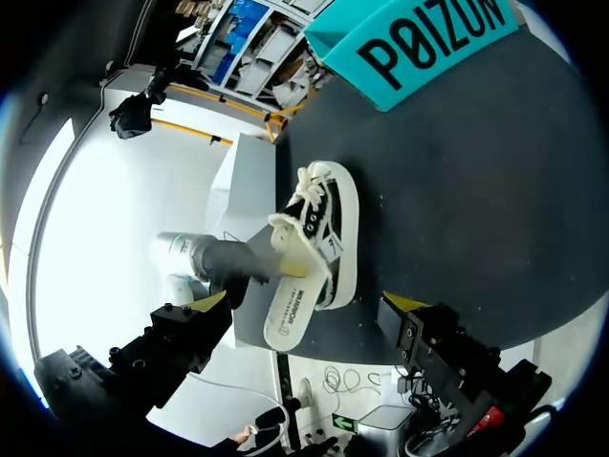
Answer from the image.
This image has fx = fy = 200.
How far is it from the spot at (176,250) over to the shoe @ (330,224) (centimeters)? 30.2 centimeters.
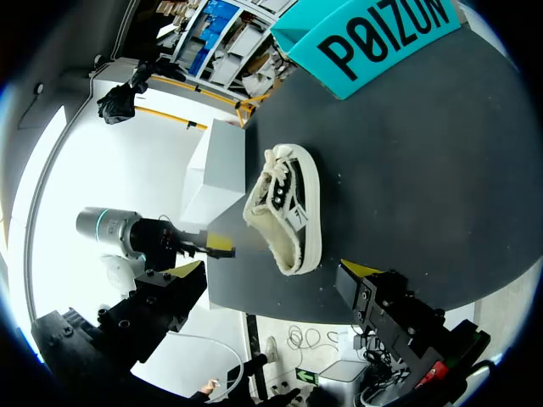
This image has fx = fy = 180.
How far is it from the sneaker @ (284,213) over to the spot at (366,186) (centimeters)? 13.8 centimeters.
